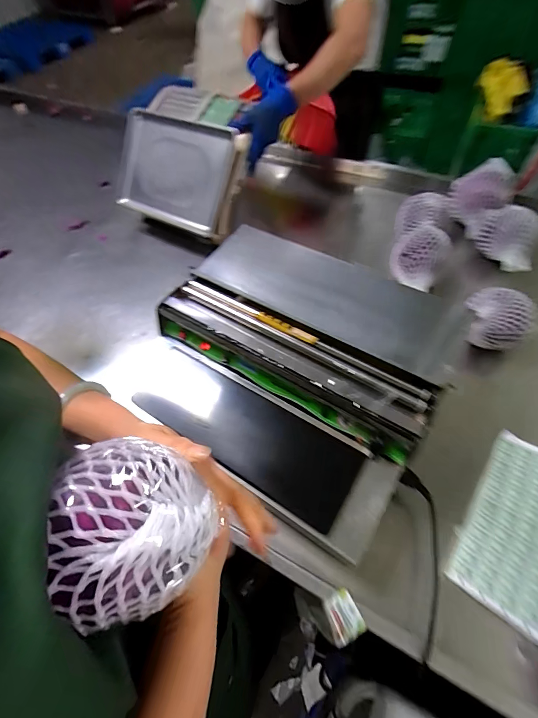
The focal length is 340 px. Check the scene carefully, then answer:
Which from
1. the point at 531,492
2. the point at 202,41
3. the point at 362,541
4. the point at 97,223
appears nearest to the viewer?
the point at 362,541

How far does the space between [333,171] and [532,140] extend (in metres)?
0.697

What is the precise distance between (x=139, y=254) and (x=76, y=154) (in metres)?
0.577

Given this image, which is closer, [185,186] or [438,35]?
[185,186]

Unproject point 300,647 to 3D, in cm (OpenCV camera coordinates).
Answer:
(9.8, 88.7, 104.7)

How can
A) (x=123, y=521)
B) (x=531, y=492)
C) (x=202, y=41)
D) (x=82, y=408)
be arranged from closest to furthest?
(x=123, y=521), (x=82, y=408), (x=531, y=492), (x=202, y=41)

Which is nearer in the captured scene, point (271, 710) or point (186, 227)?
point (186, 227)

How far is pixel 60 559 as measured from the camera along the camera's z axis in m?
0.181

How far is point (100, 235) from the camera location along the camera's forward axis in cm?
99.0

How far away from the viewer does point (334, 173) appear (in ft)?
3.475

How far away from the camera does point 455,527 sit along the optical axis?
1.781ft

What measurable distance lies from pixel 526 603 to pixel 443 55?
208.1 cm

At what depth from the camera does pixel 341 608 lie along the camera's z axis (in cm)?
47.7

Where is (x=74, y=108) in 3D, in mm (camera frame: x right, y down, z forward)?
(-702, -905, 1230)

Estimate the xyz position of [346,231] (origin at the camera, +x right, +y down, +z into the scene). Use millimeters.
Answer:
(223, -368, 984)

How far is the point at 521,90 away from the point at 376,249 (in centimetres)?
87.6

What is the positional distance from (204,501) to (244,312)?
41.8 cm

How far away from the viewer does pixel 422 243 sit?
0.720 meters

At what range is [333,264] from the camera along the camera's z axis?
62.3cm

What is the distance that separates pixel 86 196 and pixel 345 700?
1402 mm

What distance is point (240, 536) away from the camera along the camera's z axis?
0.535 metres

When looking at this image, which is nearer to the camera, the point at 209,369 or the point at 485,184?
the point at 209,369

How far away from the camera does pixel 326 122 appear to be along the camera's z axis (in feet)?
2.858
